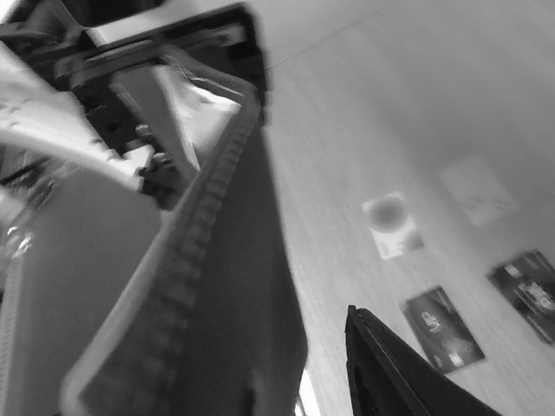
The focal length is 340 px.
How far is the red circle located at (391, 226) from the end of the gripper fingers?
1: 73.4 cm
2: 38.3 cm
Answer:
2
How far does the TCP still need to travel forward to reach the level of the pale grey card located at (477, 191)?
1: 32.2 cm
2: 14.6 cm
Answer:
1
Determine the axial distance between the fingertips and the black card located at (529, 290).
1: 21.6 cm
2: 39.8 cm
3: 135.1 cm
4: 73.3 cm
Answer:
1
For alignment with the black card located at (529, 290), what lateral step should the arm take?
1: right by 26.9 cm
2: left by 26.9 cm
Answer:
1
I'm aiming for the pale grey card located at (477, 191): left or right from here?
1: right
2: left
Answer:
1
